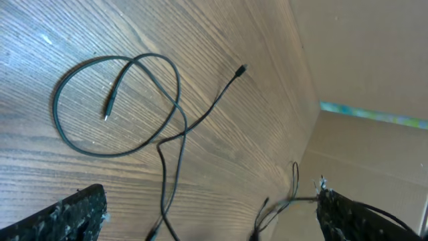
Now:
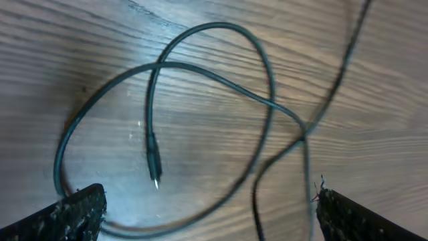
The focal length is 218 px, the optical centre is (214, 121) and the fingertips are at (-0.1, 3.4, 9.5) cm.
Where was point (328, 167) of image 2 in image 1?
[191, 161]
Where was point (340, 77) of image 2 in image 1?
[209, 112]
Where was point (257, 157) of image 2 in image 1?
[157, 134]
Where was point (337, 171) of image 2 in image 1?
[194, 166]
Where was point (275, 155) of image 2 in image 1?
[167, 137]
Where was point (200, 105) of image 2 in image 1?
[142, 90]
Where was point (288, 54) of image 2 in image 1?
[189, 87]
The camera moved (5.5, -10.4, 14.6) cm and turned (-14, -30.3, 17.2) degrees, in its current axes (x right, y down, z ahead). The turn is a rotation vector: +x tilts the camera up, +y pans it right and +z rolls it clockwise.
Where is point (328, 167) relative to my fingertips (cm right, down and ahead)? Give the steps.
Match in image 1: (191, 161)
Lens distortion: small
Corrected for the turn = (191, 161) rotated by (14, 30.3, -17.2) degrees = (317, 95)
Disparity in y = 95 - 167 = -72 px
Pixels from centre = 95 - 121 = -26 px
Depth = (focal length * move down - pixels from centre * move ahead) / disparity = (218 * (-10.4) - (-26) * 14.6) / (-72) = (-2267.2 - (-379.6)) / (-72) = -1887.6 / (-72) = 26.2 cm
Right of the camera = (x - centre x) * depth / focal length = (328 - 214) * 26.2 / 218 = 13.7 cm
Down from the camera = (y - centre y) * depth / focal length = (167 - 121) * 26.2 / 218 = 5.5 cm
Offset = (right, down, depth) - fingertips = (13.7, 5.5, 26.2) - (-0.1, 3.4, 9.5) = (13.8, 2.1, 16.7) cm
Would closing now pinch that exact spot? no
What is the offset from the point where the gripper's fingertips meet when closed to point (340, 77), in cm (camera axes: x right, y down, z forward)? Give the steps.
Match in image 1: (209, 112)
Lens distortion: small
Corrected for the turn = (209, 112) rotated by (14, 30.3, -17.2) degrees = (324, 34)
Disparity in y = 34 - 77 = -43 px
Pixels from centre = 34 - 121 = -87 px
Depth = (focal length * move down - pixels from centre * move ahead) / disparity = (218 * (-10.4) - (-87) * 14.6) / (-43) = (-2267.2 - (-1270.2)) / (-43) = -997 / (-43) = 23.2 cm
Right of the camera ≈ 13.5 cm
Down from the camera ≈ -4.6 cm
Offset = (right, down, depth) - fingertips = (13.5, -4.6, 23.2) - (-0.1, 3.4, 9.5) = (13.6, -8.0, 13.7) cm
Would closing now pinch that exact spot? no
